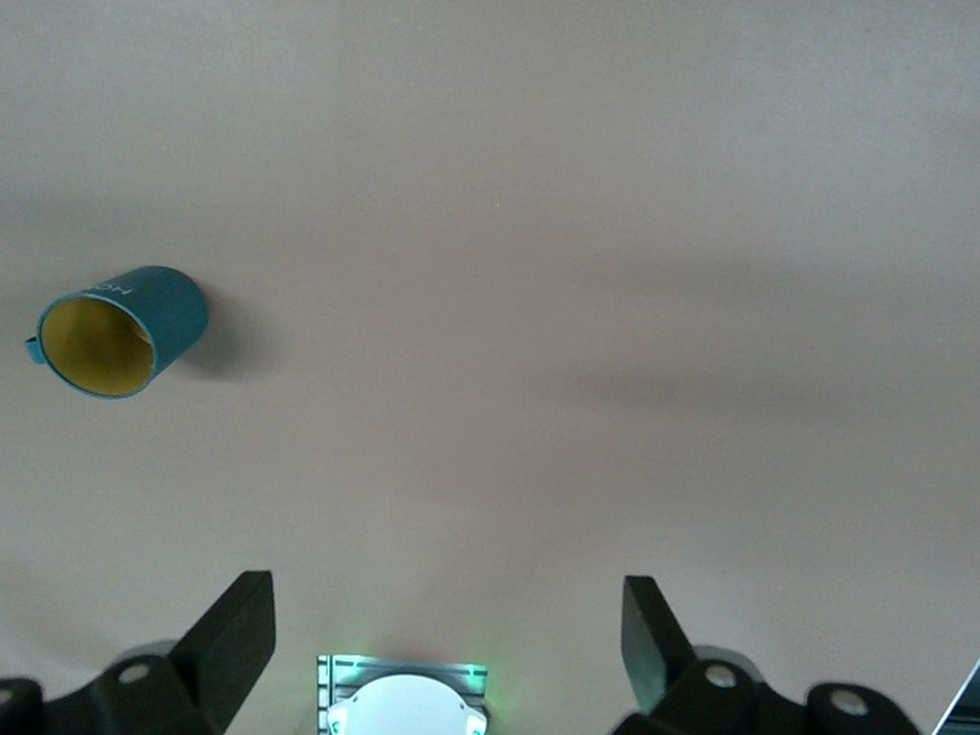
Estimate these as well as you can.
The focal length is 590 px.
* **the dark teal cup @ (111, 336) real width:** 81 mm.
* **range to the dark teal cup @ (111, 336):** 474 mm.
